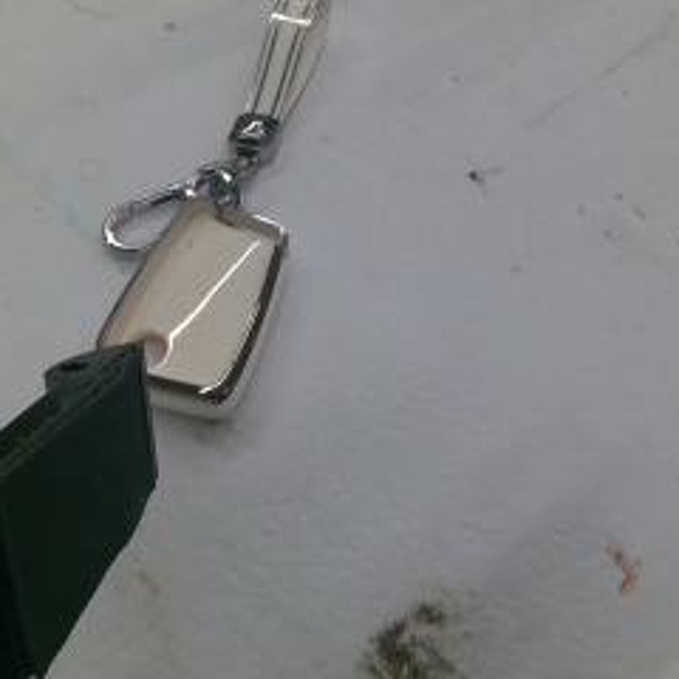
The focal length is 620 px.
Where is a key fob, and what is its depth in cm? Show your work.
Position in the image: (193, 309)
Opposite edges: (136, 275), (265, 340)
Apparent span = sqrt((265 - 136)**2 + (340 - 275)**2) = 144 px
Physical span ~ 4.3 cm
Depth = focal length * physical span / apparent span = 620 * 4.3 / 144 = 18.5 cm
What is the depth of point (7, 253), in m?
0.197
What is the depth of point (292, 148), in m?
0.227
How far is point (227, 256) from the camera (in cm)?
18.5
